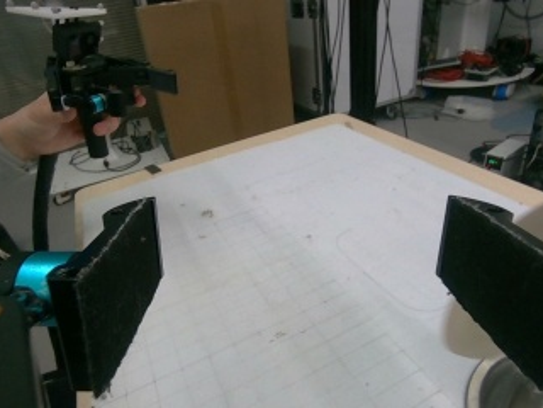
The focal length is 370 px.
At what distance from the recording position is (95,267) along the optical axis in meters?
0.068

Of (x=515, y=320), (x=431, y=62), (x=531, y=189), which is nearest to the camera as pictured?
(x=515, y=320)

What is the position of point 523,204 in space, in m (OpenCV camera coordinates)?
(0.302, 0.001, 0.449)

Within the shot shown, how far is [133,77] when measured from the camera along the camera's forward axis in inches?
16.25

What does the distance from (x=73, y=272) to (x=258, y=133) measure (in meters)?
2.246

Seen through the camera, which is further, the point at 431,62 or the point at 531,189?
the point at 431,62

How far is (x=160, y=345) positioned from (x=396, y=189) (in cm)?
36.0

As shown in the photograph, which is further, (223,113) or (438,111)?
(438,111)

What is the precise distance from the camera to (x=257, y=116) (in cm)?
222.2

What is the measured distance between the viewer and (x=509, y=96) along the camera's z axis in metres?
2.898

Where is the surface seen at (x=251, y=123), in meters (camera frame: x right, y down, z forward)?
(-0.120, -0.486, 2.222)

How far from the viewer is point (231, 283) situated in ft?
1.292

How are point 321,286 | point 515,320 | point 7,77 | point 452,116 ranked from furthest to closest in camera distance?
1. point 452,116
2. point 7,77
3. point 321,286
4. point 515,320

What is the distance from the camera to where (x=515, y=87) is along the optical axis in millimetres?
3042

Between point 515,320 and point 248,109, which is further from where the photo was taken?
point 248,109

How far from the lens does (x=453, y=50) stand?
10.301 feet

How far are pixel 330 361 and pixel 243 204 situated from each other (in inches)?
10.95

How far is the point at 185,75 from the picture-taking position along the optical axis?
1.938 metres

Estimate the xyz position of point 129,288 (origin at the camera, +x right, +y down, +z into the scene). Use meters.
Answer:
(-0.032, 0.019, 0.082)

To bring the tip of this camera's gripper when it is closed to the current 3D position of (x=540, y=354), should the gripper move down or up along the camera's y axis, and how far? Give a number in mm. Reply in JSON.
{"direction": "down", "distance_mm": 17}

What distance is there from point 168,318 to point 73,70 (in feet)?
0.892

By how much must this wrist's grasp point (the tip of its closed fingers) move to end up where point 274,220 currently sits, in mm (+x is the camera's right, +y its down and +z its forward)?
(-3, 15, 376)

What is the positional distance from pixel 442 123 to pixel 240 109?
146.3 centimetres

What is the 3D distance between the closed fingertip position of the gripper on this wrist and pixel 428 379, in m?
0.236

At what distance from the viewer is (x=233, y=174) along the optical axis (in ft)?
2.035

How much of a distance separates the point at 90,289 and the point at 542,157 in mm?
1943

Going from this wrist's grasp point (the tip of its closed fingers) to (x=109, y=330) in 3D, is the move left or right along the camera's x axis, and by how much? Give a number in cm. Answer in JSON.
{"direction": "left", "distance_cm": 3.8}
